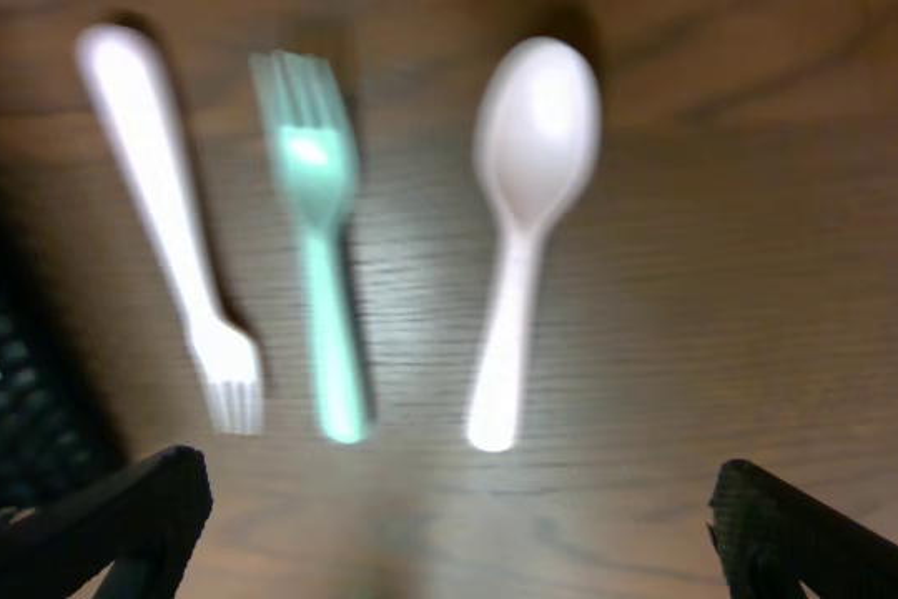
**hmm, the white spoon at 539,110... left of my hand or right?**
Going by the photo, right.

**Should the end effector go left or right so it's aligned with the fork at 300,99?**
It's left for the fork at 300,99.

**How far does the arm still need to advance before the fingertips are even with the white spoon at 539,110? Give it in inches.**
It's 4 inches.

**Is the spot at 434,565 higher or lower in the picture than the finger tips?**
The spot at 434,565 is lower in the picture.

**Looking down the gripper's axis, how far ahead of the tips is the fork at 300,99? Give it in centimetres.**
About 11 centimetres along the axis.

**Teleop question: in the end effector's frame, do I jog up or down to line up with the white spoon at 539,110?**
Go up.

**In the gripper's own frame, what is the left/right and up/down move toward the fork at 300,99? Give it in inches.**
You'd move 2 inches to the left and 2 inches up.

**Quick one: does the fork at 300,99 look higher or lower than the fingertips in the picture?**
The fork at 300,99 is higher in the picture.

